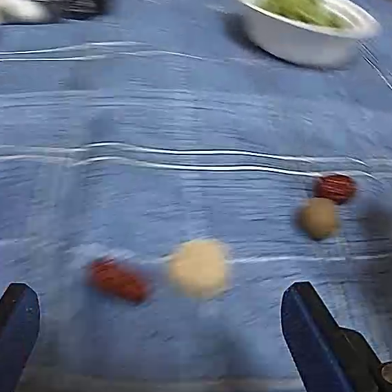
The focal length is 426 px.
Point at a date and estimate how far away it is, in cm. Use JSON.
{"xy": [118, 279], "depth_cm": 18.6}
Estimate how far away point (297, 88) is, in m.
0.353
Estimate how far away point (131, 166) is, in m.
0.262
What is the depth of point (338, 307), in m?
0.194
